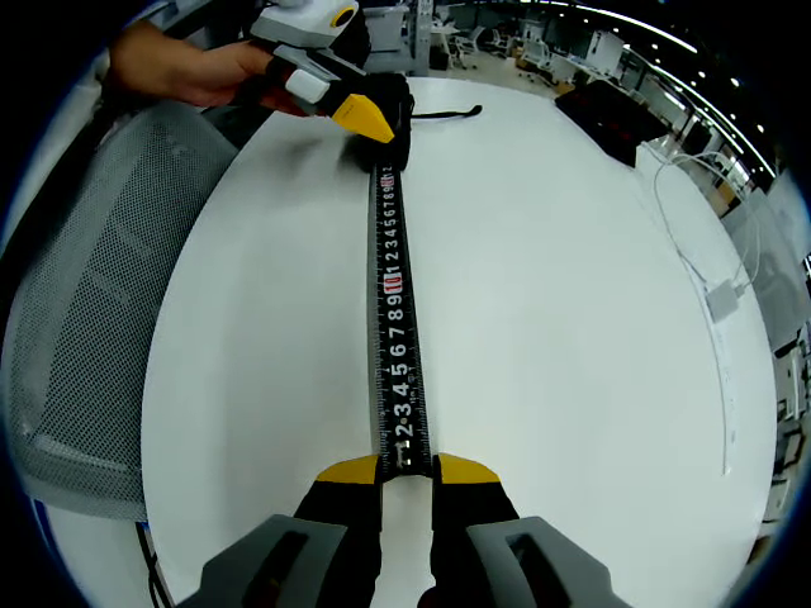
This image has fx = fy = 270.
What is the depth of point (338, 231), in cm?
18.5
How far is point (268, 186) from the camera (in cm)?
21.0
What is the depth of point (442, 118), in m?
0.268
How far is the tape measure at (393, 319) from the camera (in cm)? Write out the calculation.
True size ≈ 2.4 cm
Edge pixels: (371, 322), (415, 317)
Size in pixels = √((415 − 371)² + (322 − 317)²) = 44 px
Distance from the camera = focal length × true size ÷ size in pixels = 270 × 2.4 ÷ 44 = 14.7 cm
